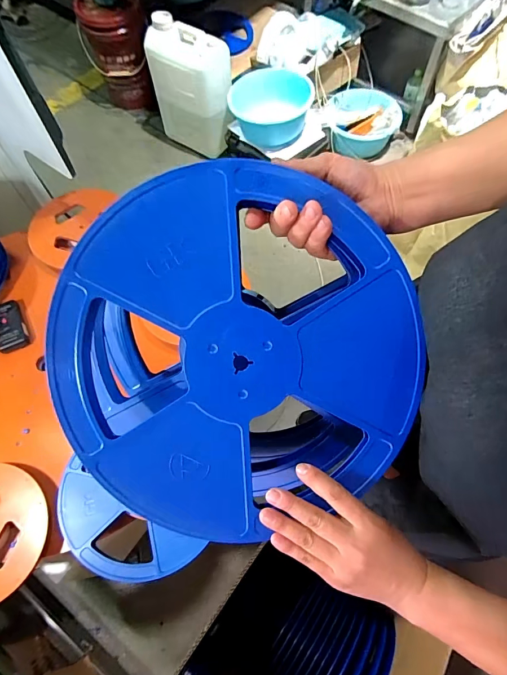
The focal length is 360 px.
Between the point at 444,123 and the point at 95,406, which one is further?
the point at 444,123

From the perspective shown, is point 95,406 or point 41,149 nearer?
point 95,406

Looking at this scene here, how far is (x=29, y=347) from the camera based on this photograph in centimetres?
88.9

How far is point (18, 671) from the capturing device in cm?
75.4

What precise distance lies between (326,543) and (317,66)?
6.326 feet

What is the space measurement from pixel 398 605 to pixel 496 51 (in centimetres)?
195.0

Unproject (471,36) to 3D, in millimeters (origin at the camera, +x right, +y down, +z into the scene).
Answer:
(807, -1057, 1541)

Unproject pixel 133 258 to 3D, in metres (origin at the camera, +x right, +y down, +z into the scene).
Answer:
(-0.103, -0.060, 0.338)

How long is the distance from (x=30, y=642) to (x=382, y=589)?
41.06 inches

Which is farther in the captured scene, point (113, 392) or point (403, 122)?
point (403, 122)

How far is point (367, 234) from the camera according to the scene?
33.1 cm

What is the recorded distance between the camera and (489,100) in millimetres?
1087

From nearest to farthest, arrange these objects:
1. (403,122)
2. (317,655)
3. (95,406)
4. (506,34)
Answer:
(95,406)
(317,655)
(506,34)
(403,122)

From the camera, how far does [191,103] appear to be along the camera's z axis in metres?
1.70

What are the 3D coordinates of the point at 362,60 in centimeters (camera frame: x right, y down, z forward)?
(48.1, -114.9, 182.4)

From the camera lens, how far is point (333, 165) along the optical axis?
35.1 cm

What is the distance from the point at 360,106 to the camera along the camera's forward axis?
5.964 ft

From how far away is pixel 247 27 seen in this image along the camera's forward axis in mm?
1939

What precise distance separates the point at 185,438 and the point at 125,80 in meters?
2.07

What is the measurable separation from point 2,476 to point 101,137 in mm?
1803

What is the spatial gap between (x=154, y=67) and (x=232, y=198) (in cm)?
161.0

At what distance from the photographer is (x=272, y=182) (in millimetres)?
332

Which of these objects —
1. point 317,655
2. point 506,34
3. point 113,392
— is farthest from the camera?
point 506,34
